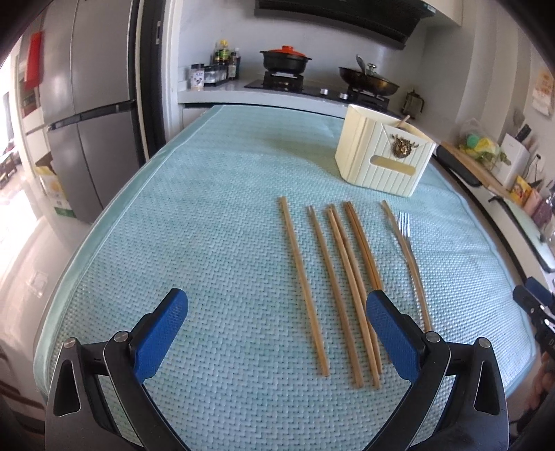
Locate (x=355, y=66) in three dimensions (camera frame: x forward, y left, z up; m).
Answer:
(0.961, -0.486, 0.997)

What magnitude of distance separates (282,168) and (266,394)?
0.339 meters

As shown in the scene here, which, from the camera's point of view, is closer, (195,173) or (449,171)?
(195,173)

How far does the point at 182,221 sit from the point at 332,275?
0.188 m

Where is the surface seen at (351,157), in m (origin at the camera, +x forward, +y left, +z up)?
(0.336, -0.129, 0.123)

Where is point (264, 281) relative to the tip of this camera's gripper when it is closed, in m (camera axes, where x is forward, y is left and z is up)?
(0.076, 0.011, -0.016)

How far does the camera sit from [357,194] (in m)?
0.341

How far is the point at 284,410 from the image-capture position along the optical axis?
11.8 cm

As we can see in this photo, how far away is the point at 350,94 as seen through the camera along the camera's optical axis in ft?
2.951

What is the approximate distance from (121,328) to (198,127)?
20.02 inches

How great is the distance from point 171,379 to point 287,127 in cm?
59.2

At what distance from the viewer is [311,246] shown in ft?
0.810

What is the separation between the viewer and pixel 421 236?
289 millimetres

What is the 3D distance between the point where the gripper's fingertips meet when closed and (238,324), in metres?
0.069

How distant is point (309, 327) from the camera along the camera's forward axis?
0.574ft

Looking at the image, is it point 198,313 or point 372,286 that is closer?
point 198,313

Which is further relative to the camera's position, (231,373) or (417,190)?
(417,190)

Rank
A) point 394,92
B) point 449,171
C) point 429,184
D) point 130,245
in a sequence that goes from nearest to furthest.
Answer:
point 130,245
point 429,184
point 449,171
point 394,92

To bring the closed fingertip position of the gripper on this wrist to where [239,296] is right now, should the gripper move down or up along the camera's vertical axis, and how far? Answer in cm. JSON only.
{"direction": "down", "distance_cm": 2.7}

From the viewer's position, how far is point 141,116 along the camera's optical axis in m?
0.637

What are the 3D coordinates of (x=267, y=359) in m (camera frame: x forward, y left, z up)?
(0.150, 0.007, -0.104)

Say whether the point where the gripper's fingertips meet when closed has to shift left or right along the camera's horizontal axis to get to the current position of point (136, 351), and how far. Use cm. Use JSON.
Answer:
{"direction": "left", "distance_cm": 5.0}

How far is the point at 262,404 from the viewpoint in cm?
12.1

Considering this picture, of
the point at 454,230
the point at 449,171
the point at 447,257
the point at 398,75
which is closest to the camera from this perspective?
the point at 447,257

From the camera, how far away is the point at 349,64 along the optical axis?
37.82 inches

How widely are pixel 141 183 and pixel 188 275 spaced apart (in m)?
0.210

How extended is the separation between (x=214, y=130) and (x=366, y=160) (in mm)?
372
